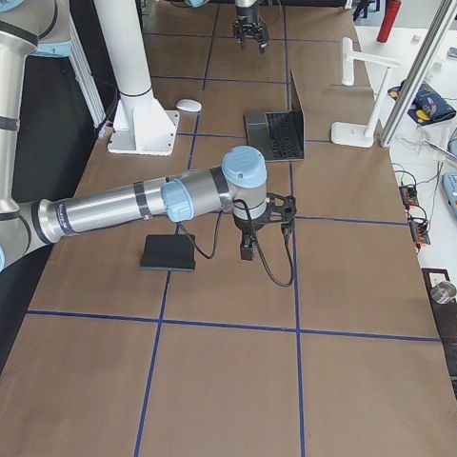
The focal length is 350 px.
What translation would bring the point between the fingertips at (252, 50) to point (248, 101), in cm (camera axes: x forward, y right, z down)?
26.7, -0.2, 10.2
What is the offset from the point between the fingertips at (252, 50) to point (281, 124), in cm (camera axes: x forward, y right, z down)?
16.2, 13.5, 23.7
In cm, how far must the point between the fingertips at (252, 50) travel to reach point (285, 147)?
38.7
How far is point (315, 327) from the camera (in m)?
1.012
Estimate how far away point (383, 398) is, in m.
0.908
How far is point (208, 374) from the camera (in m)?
0.939
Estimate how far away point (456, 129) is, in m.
1.629
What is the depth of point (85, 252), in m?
1.152
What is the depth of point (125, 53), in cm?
114.4
